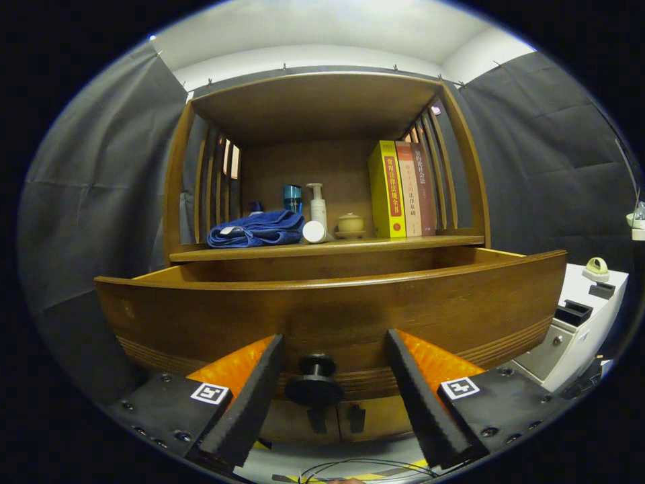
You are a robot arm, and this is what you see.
> Compare the depth of the drawer near (328, 309) and point (297, 105); which is closer to the camera?
That would be the drawer near (328, 309).
> How far is point (363, 311) from where the picture was taken in mm?
Roughly 141 mm from the viewpoint.
> Which has the larger distance to the camera, point (505, 155) or point (263, 103)?
The more distant is point (505, 155).
> Camera distance of point (304, 401) in mm?
It's about 110 mm away.
> Checking: how far is point (368, 388) from my camera right now in mm?
Maybe 142 mm.
> Under 400 mm from the camera, point (286, 208)?
Nope.
